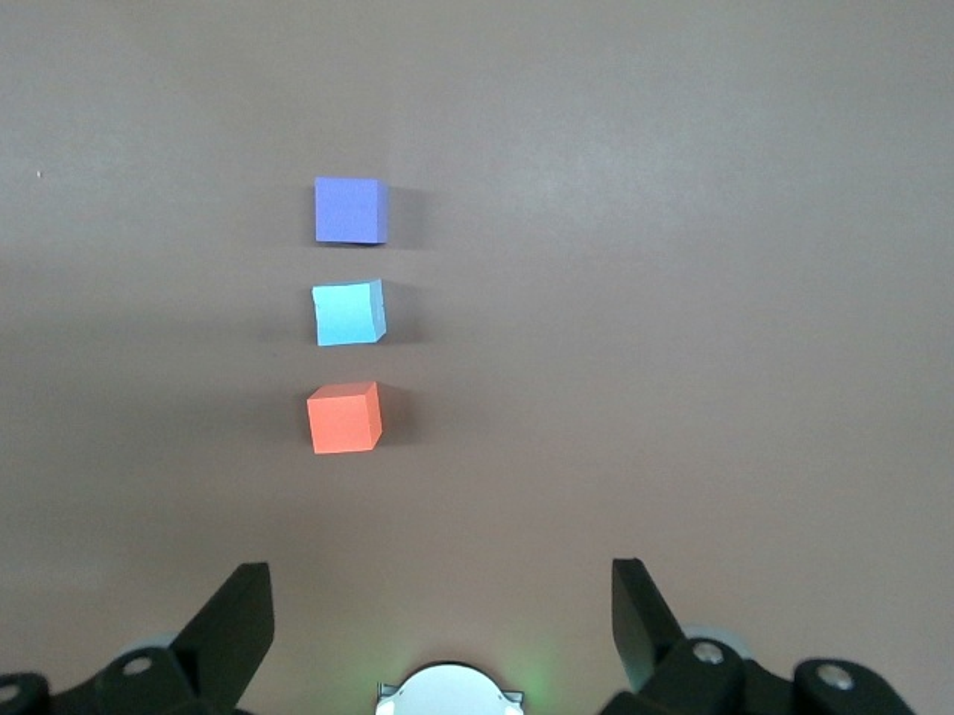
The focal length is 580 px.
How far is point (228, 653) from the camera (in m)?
0.123
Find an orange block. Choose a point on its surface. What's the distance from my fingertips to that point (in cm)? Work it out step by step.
Where the fingertips would meet: pixel (442, 569), depth ≈ 16.4 cm
Orange block: pixel (343, 410), depth ≈ 59.8 cm
Forward = object depth - fingertip depth = 59.8 - 16.4 = 43.4 cm
Right of the fingertips ≈ -13.1 cm
Down from the fingertips ≈ -0.7 cm
Distance = √(forward² + right² + down²) = √(43.4² + (-13.1)² + (-0.7)²) = 45.3 cm
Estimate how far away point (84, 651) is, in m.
0.734
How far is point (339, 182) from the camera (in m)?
0.546
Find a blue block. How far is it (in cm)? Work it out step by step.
Pixel: (349, 204)
Edge pixels: (351, 178), (351, 242)
Size in the image = 242 - 178 = 64 px
Physical size ≈ 6.0 cm
Distance from the camera = focal length × physical size / size in the image = 580 × 6.0 / 64 = 54.4 cm
